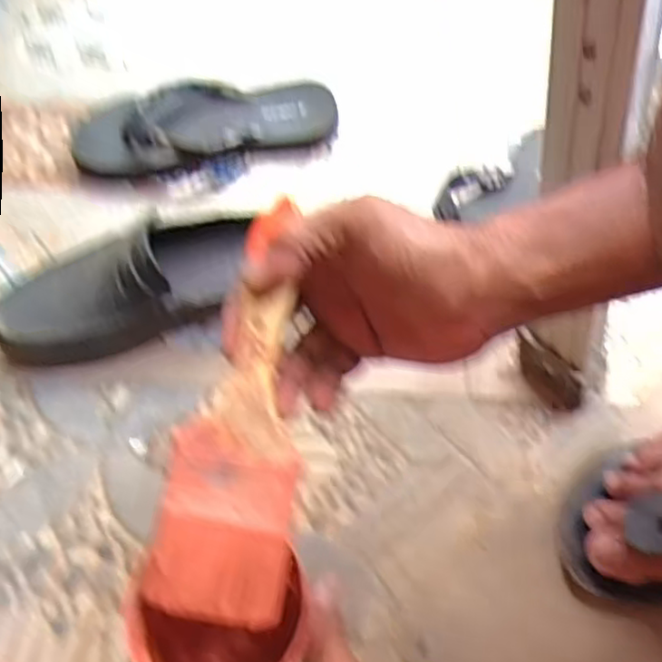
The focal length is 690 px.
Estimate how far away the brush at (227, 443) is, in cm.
33.4
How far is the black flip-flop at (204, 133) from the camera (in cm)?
67.0
